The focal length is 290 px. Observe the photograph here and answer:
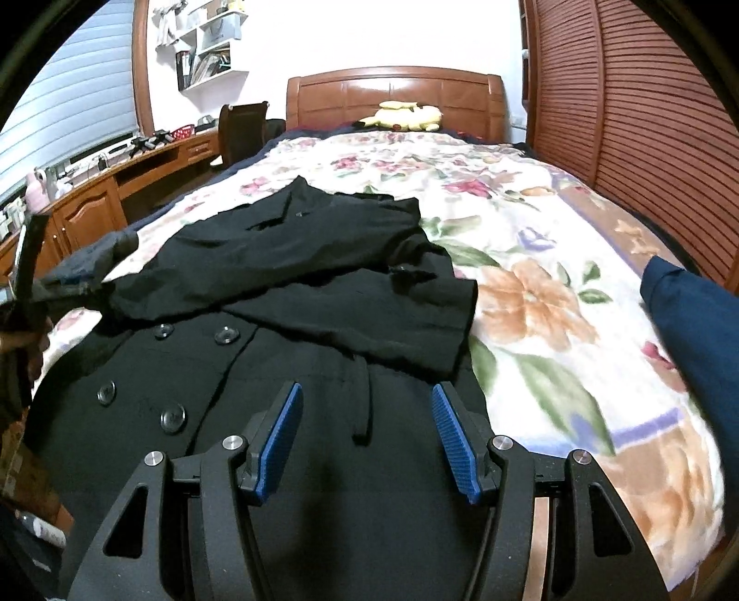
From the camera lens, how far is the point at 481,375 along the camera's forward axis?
0.656 ft

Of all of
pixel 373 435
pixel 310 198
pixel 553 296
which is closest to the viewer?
pixel 373 435

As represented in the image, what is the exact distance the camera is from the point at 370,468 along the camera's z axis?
0.143 m

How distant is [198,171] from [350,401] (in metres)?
1.821

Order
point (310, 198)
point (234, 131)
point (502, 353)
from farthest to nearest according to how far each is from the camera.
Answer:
point (234, 131) > point (310, 198) > point (502, 353)

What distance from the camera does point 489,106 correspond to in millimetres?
1330

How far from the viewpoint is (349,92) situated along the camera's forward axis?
1.430 meters

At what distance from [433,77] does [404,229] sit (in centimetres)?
169.1

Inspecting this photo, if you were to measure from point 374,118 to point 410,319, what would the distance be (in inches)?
62.20

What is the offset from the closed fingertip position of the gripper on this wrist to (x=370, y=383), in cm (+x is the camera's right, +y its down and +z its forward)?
(-0.1, 0.9, 5.9)

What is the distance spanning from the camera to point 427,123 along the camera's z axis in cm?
131.0

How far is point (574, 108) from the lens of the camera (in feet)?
2.356

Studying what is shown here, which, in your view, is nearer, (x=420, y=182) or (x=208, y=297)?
(x=208, y=297)

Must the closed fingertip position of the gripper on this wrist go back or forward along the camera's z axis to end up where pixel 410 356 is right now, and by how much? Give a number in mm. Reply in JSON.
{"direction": "forward", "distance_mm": 62}

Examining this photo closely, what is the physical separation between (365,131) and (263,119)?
573mm

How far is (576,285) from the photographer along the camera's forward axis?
28.9 cm

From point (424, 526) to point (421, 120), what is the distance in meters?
1.675

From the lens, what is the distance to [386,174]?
0.691 meters

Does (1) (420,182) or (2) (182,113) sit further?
(2) (182,113)

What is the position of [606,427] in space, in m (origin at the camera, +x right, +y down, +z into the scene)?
(0.170, 0.082, 0.147)

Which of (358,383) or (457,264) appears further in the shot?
(457,264)

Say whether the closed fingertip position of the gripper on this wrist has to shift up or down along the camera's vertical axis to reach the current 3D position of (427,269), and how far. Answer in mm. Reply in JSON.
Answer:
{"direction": "up", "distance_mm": 80}

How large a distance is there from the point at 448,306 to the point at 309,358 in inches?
4.34

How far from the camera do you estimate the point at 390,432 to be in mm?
161

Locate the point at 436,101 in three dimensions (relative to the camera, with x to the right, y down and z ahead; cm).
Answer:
(39.4, -126.5, 137.8)

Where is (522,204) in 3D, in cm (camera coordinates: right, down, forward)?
(29.8, -21.4, 49.0)

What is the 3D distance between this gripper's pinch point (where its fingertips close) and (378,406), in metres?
0.050
